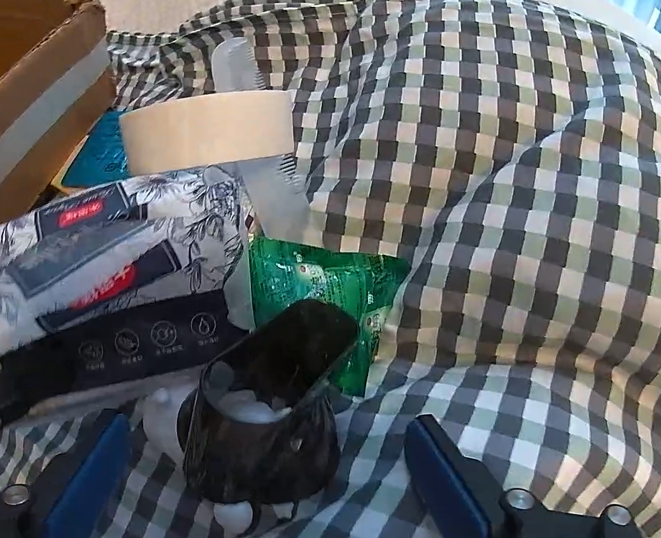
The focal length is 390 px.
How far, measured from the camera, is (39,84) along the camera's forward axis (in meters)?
0.173

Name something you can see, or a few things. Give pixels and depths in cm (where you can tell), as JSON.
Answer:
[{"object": "pale comb", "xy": [244, 72]}, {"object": "green packet", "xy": [326, 283]}, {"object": "floral tissue pack", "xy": [91, 270]}, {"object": "black glossy holder", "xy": [269, 429]}, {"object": "checked bedspread", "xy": [556, 213], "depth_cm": 13.6}]

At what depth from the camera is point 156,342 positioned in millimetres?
113

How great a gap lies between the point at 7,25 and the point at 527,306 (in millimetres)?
425

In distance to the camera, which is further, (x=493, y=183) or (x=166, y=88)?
(x=166, y=88)

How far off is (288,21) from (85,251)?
207 millimetres

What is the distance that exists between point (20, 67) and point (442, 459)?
273 mm

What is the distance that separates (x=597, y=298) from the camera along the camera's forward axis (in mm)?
120

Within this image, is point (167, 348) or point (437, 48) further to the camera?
point (437, 48)

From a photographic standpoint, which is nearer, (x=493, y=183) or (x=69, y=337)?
(x=69, y=337)

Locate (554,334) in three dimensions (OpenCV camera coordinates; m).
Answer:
(0.086, 0.022, 0.131)

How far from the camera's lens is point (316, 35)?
0.223 m

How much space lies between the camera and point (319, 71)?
22.3cm

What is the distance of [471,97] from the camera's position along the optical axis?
6.75 inches

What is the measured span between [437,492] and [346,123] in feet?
0.574

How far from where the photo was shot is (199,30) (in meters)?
0.238

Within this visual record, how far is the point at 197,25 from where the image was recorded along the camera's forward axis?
0.244 metres

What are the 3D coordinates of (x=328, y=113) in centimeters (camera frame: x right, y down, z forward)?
(0.1, -8.6, 20.7)
